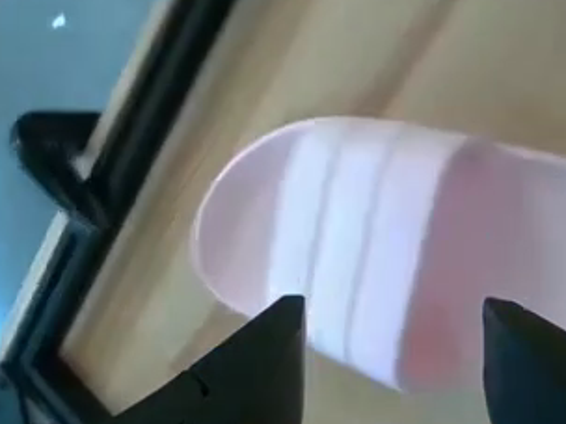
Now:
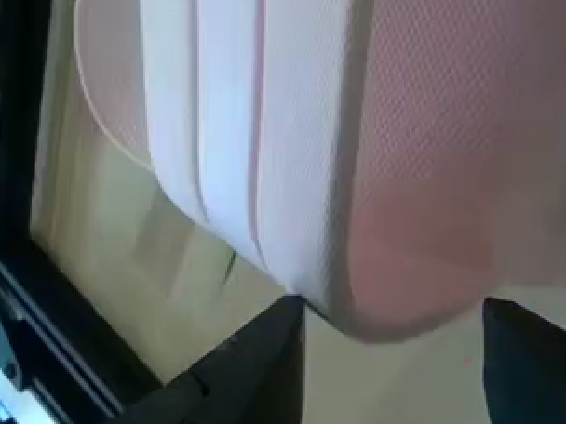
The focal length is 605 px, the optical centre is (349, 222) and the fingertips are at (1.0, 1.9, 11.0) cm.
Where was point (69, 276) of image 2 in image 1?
[97, 392]
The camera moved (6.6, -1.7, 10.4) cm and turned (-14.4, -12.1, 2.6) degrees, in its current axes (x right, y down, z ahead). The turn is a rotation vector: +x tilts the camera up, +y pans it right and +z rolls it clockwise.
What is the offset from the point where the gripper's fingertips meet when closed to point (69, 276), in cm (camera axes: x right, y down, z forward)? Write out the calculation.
Match in image 1: (97, 392)
Lens distortion: small
With the camera's turn undone = (97, 392) rotated by (14.4, 12.1, -2.6) degrees = (247, 237)
Parallax in x = 247 - 69 = 178 px
Pixels from centre = 247 - 349 = -102 px
Depth = (focal length × move right - pixels from centre × move ahead) / parallax = (605 × 6.6 - (-102) × 10.4) / 178 = (3993 - (-1060.8)) / 178 = 5053.8 / 178 = 28.4 cm
Right of the camera = (x - centre x) × depth / focal length = (69 - 349) × 28.4 / 605 = -13.1 cm
Down from the camera = (y - centre y) × depth / focal length = (276 - 222) × 28.4 / 605 = 2.5 cm
From the fingertips = (right, down, depth) - fingertips = (-13.1, 2.5, 28.4) - (1.0, 1.9, 11.0) = (-14.1, 0.6, 17.4) cm
Between the fingers? no
